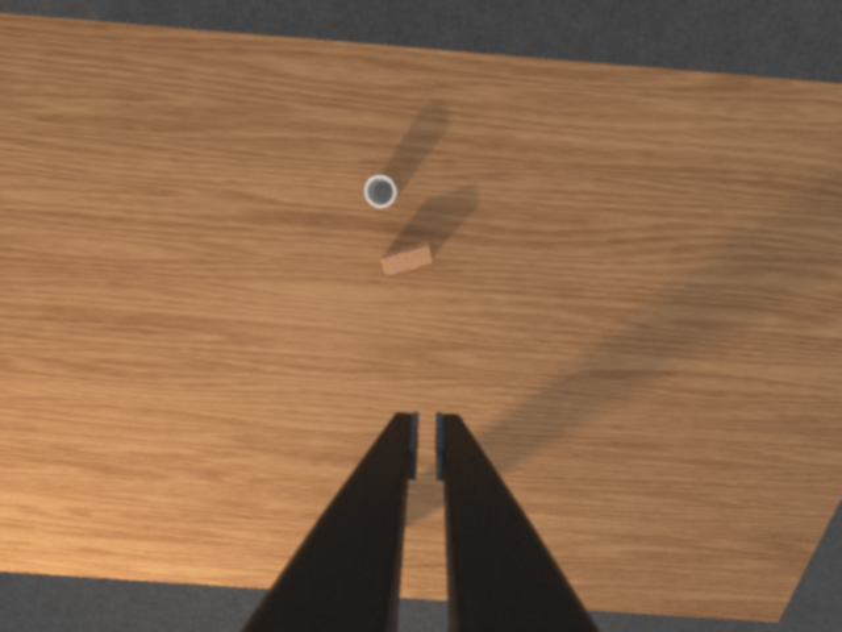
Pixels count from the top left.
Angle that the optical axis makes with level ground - 73°
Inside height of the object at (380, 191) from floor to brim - 41 mm
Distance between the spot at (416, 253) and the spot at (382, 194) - 84 mm
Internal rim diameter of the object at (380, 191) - 27 mm
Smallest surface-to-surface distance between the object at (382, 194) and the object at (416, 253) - 51 mm
